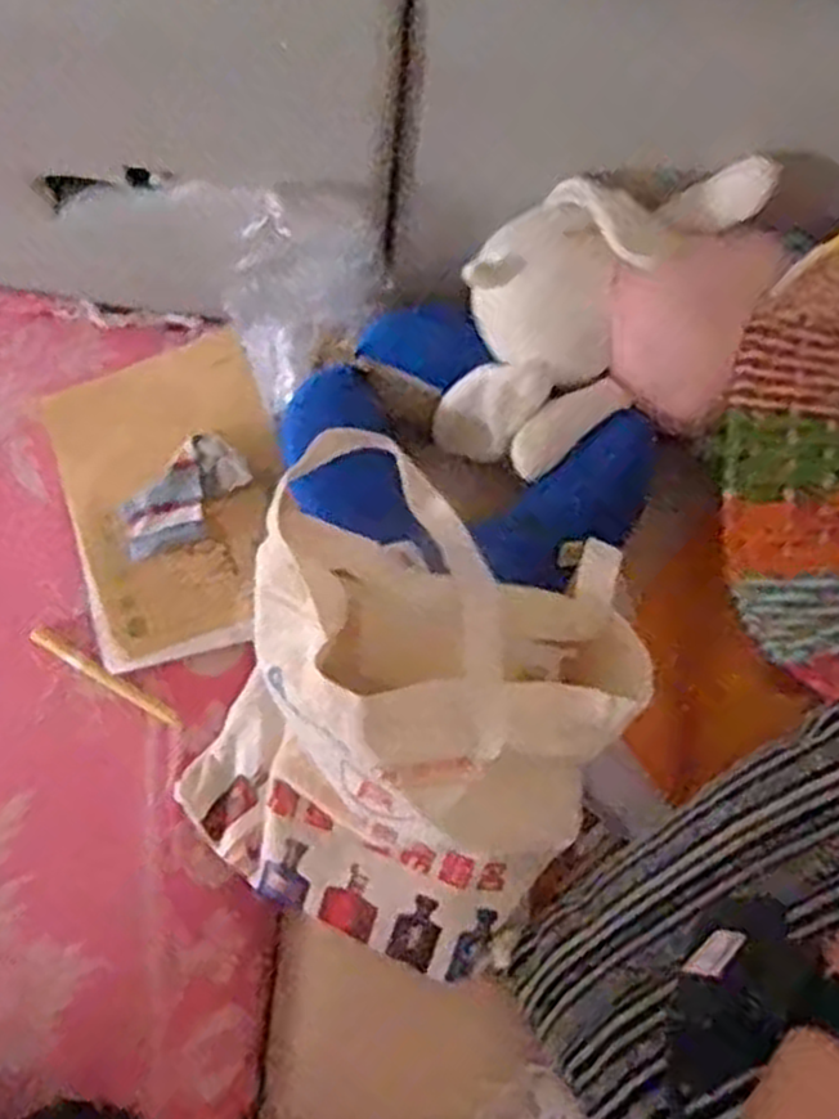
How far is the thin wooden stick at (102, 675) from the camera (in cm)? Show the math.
Edges: (32, 630), (181, 726)
True span ≈ 14.3 cm
Span in the image = √((181 − 32)² + (726 − 630)²) = 177 px
Focal length ≈ 1030 px
Depth = focal length × true span ÷ span in the image = 1030 × 14.3 ÷ 177 = 83.2 cm
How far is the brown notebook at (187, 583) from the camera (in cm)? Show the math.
Edges: (146, 358), (221, 650)
True span ≈ 25.1 cm
Span in the image = √((221 − 146)² + (650 − 358)²) = 301 px
Depth = focal length × true span ÷ span in the image = 1030 × 25.1 ÷ 301 = 85.9 cm
